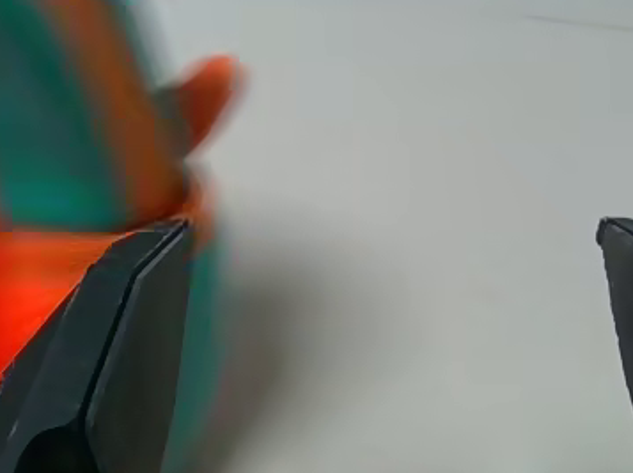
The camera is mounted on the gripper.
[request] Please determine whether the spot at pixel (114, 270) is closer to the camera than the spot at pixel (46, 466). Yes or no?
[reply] no
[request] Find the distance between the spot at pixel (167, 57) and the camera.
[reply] About 0.405 meters from the camera.
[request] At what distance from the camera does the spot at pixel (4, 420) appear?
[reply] About 0.076 meters from the camera.
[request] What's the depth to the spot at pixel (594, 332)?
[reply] That's 0.264 meters.
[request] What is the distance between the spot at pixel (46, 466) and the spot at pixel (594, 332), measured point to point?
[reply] Roughly 0.232 meters in a straight line.
